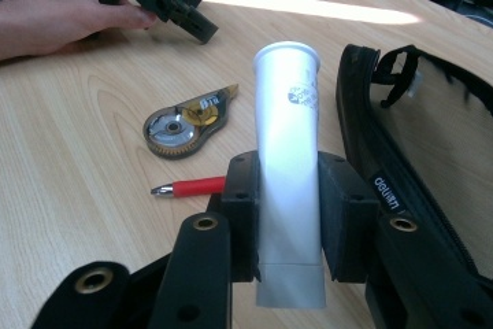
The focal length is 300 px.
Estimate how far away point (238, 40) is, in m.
0.35
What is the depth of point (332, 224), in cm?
8.3
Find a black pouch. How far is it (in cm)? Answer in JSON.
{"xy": [427, 122], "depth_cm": 28.1}
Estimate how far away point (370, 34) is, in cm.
37.8
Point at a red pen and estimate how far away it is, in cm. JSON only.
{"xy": [181, 188], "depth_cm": 21.3}
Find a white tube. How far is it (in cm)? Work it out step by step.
Position in the image: (286, 62)
Edge pixels: (287, 41), (291, 307)
Size in pixels = √((291 - 287)² + (307 - 41)²) = 266 px
True size ≈ 9.7 cm
Distance from the camera = focal length × true size / size in pixels = 300 × 9.7 / 266 = 10.9 cm
